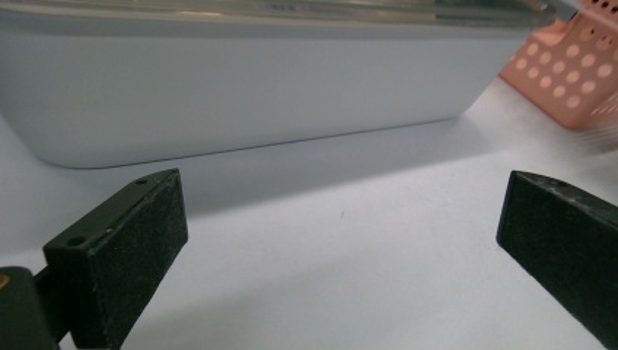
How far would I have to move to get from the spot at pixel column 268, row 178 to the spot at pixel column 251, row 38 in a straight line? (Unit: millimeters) 72
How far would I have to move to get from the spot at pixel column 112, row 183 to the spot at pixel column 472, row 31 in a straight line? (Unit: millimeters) 198
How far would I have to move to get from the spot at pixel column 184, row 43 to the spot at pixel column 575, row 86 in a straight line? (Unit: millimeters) 323
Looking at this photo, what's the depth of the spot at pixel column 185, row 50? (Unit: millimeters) 121
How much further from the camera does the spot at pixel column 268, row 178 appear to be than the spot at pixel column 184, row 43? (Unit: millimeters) 53
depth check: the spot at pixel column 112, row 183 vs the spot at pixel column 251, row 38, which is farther spot at pixel column 112, row 183
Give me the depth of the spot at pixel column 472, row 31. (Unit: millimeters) 168
